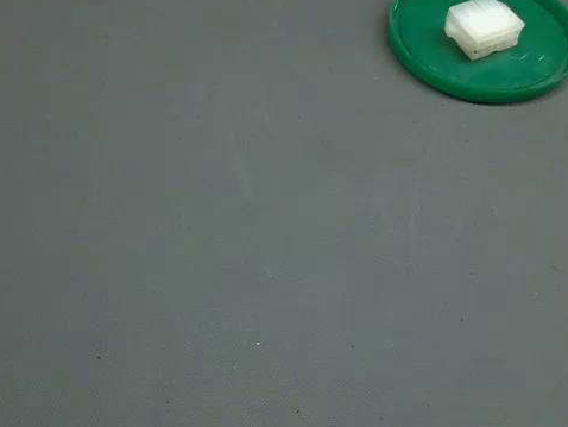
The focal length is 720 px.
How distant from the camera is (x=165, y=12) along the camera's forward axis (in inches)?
13.52

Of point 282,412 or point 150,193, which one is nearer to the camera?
point 282,412

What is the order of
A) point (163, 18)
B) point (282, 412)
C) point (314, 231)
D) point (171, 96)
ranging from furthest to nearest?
point (163, 18) > point (171, 96) > point (314, 231) > point (282, 412)

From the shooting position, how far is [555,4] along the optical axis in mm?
360

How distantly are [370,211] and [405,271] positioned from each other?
0.030 metres

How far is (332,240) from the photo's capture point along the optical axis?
0.270 m

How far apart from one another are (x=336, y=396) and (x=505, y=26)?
0.191 metres

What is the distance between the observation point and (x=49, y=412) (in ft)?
0.723

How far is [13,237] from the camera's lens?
0.849 feet

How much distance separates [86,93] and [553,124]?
0.200 m

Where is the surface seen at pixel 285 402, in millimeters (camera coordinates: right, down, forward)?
(1, 60, 229)

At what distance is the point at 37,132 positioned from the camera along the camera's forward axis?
0.291m

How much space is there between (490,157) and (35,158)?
18.3cm

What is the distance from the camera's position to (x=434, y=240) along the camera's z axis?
274mm

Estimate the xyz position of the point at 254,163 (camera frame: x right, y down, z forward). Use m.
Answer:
(-0.012, -0.020, 0.290)

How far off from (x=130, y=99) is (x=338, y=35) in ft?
0.340

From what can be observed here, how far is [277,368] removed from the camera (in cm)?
23.6

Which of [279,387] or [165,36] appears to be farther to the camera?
[165,36]

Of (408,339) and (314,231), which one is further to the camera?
(314,231)

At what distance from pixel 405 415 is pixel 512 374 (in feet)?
0.134

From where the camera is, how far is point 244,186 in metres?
0.282

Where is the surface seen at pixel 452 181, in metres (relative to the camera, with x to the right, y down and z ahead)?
(0.067, -0.013, 0.293)

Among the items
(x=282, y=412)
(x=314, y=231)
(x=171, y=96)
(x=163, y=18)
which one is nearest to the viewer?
(x=282, y=412)
